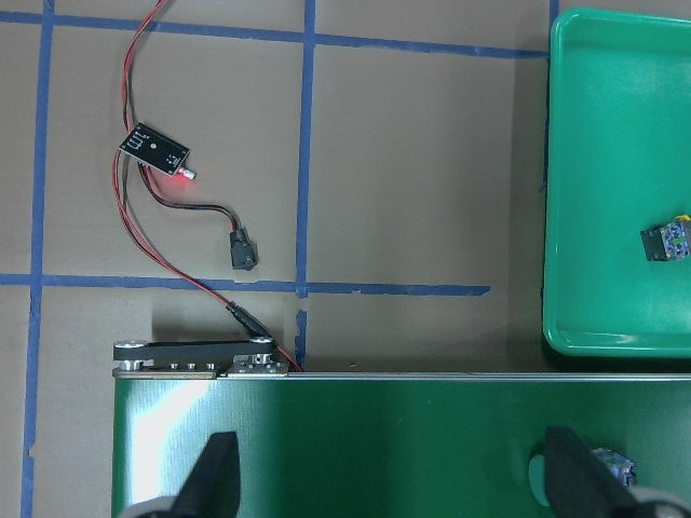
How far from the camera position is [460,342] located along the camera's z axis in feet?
1.614

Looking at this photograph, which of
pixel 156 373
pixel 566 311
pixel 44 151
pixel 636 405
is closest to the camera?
pixel 156 373

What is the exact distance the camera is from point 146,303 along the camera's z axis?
463mm

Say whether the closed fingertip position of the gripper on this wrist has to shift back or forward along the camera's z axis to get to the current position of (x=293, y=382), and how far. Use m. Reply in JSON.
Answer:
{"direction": "forward", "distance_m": 0.243}

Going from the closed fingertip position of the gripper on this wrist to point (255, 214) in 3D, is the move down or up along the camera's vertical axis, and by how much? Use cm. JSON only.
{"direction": "up", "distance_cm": 10.2}

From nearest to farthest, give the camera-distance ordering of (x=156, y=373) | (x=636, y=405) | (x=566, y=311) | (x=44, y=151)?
(x=156, y=373) < (x=636, y=405) < (x=44, y=151) < (x=566, y=311)

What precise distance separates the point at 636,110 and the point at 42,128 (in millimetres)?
579

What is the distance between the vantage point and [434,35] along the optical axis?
49.5 cm

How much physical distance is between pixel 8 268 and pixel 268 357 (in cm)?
25.2

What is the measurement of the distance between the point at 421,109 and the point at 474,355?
248mm

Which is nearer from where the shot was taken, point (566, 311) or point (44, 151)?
point (44, 151)

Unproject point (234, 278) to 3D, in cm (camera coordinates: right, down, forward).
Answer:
(-10.7, 1.7, 47.1)

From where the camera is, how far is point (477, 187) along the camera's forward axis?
0.497m

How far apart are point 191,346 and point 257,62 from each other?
0.272 m

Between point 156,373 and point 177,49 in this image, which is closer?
point 156,373

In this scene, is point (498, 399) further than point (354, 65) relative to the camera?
No

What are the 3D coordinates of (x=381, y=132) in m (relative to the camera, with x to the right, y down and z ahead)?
(0.032, -0.126, 0.488)

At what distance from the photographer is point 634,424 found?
16.84 inches

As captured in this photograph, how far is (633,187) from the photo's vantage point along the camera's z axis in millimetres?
511

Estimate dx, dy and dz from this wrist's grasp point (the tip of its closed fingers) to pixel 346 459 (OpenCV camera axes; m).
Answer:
(-0.014, 0.103, 0.244)

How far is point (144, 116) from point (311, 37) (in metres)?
0.175

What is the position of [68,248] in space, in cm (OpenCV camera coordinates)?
(-25.6, -1.1, 45.7)

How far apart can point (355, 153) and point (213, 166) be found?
0.136 m

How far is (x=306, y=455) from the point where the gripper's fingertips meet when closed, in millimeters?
266

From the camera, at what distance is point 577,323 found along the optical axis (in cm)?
50.1

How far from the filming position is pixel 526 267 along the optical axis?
50.0 cm

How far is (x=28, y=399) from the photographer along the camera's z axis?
1.480ft
